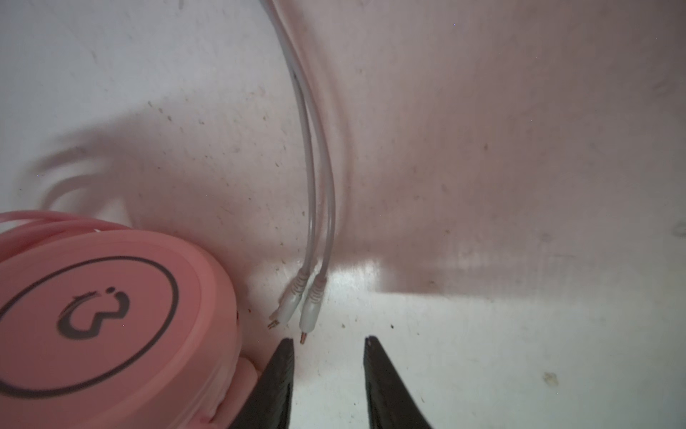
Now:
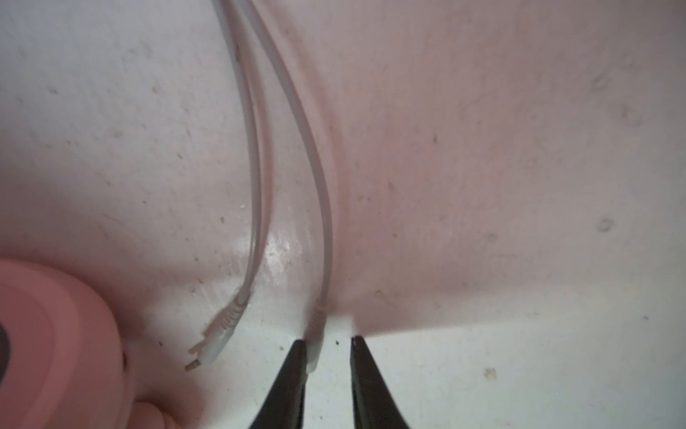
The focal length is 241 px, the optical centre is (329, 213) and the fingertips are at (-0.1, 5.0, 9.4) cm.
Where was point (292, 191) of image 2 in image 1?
[359, 191]
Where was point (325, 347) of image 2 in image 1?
[380, 329]
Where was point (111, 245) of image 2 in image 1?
[224, 230]
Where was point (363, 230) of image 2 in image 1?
[418, 225]
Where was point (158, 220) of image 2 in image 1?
[257, 212]
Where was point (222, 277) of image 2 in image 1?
[299, 259]
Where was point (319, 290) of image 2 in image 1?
[378, 276]
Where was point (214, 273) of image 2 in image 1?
[294, 256]
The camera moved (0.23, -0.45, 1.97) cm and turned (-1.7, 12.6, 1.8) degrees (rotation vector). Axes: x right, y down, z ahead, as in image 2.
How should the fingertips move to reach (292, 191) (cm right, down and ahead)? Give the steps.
In image 1: (359, 191)
Lens distortion: small
Corrected for the turn = (359, 191) rotated by (1.7, -12.6, -1.8) degrees = (305, 184)
Disparity in x = 305 - 292 = 13 px
Pixels from centre = 305 - 329 = -24 px
Depth = (focal length * move right - pixels from centre * move ahead) / disparity = (241 * 0.23 - (-24) * 1.97) / 13 = (55.43 - (-47.28)) / 13 = 102.71 / 13 = 7.9 cm
Right of the camera = (x - centre x) * depth / focal length = (292 - 329) * 7.9 / 241 = -1.2 cm
Down from the camera = (y - centre y) * depth / focal length = (191 - 213) * 7.9 / 241 = -0.7 cm
From the fingertips = (right, down, depth) - fingertips = (-1.2, -0.7, 7.9) - (-0.1, 5.0, 9.4) = (-1.1, -5.7, -1.5) cm
Is that point where the fingertips would close? no
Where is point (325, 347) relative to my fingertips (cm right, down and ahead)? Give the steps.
In image 1: (380, 329)
Lens distortion: small
Corrected for the turn = (380, 329) rotated by (1.7, -12.6, -1.8) degrees = (329, 317)
Disparity in y = 317 - 347 = -30 px
Pixels from centre = 317 - 213 = 104 px
Depth = (focal length * move down - pixels from centre * move ahead) / disparity = (241 * (-0.45) - 104 * 1.97) / (-30) = (-108.45 - 204.88) / (-30) = -313.33 / (-30) = 10.4 cm
Right of the camera ~ -0.2 cm
Down from the camera ~ 5.4 cm
From the fingertips = (right, down, depth) - fingertips = (-0.2, 5.4, 10.4) - (-0.1, 5.0, 9.4) = (-0.1, 0.4, 1.0) cm
Is that point where the fingertips would close? maybe
